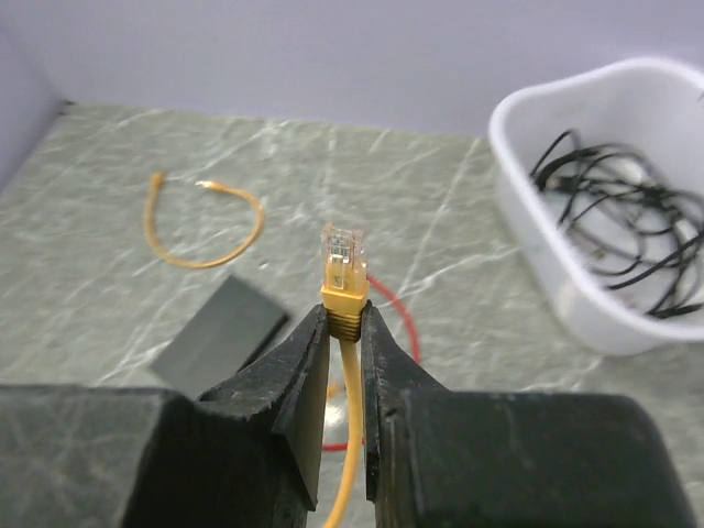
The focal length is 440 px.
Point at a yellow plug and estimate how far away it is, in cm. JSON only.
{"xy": [345, 285], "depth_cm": 13.4}
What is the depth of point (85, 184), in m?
0.73
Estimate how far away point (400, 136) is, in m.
0.71
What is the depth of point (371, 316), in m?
0.13
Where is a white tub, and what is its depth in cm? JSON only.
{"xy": [644, 103], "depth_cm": 57.0}
